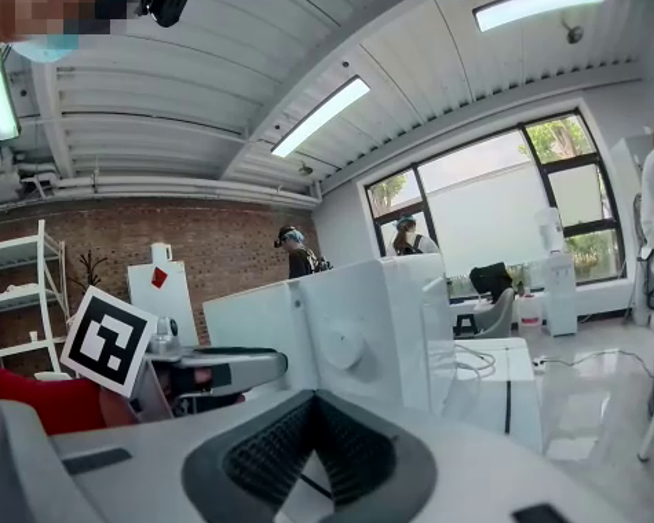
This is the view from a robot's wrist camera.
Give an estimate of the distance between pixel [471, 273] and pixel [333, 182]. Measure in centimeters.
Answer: About 256.7 cm apart.
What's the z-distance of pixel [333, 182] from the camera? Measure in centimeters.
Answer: Approximately 358.5 cm.
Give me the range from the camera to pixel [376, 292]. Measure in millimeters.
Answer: Maybe 162 mm.
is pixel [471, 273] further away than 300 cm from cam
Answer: no
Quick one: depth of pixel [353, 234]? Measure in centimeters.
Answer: Pixel [353, 234] sits about 350.2 cm away.
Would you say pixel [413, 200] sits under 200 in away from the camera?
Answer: yes
